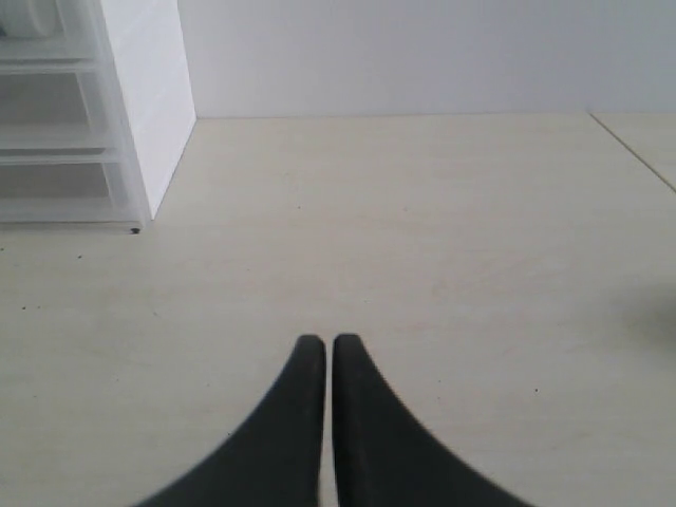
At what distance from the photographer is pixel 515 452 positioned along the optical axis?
290mm

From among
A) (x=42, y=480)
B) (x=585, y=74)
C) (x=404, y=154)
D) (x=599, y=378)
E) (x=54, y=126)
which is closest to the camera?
(x=42, y=480)

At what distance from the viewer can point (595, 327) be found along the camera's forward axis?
369mm

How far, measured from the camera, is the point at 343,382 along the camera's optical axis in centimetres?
9.3

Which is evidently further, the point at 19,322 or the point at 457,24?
the point at 457,24

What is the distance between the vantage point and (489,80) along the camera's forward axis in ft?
2.138

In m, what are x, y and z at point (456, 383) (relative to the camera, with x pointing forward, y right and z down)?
(0.329, 0.076, 0.097)

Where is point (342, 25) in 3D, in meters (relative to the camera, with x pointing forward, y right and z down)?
(0.607, 0.008, -0.237)

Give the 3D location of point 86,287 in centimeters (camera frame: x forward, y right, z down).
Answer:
(40.6, -19.4, 4.5)

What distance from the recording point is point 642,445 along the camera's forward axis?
11.56 inches

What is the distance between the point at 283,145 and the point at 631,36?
0.431 m

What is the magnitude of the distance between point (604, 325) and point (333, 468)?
12.89 inches

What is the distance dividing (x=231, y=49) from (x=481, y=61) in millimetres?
300

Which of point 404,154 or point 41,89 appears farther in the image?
point 404,154

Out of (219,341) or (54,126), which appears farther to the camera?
(54,126)

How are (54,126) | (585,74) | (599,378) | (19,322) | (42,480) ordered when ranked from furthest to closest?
(585,74), (54,126), (19,322), (599,378), (42,480)

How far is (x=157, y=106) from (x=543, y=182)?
392 millimetres

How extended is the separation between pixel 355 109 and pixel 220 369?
0.424 m

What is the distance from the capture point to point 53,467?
285 millimetres

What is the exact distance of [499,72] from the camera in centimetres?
64.5

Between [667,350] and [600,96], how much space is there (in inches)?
16.50

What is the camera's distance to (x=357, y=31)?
2.002 feet

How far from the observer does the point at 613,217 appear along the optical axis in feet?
1.586
